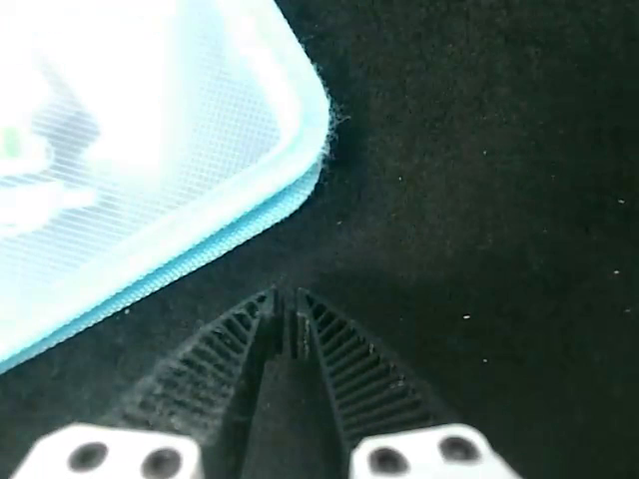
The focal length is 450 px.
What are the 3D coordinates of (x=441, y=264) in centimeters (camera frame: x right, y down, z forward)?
(4.0, 0.9, 14.0)

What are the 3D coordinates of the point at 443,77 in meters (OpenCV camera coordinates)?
(0.041, -0.050, 0.145)

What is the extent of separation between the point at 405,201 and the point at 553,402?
2.97 inches

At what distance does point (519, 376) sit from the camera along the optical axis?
0.14 m

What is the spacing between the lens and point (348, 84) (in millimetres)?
145

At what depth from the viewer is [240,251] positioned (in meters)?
0.14

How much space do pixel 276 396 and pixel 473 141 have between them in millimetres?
99

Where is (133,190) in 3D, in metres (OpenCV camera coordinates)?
(-0.057, -0.014, 0.142)

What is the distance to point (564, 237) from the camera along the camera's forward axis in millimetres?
141

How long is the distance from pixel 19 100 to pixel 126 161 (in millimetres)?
40

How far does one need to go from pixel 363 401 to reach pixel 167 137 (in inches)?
3.97

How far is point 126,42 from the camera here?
146 mm

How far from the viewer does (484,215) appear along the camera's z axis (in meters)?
0.14

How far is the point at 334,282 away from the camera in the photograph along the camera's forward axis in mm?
140

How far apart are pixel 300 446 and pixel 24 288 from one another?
97 mm

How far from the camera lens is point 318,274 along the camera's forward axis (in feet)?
0.46

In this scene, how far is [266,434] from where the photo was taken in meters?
0.14
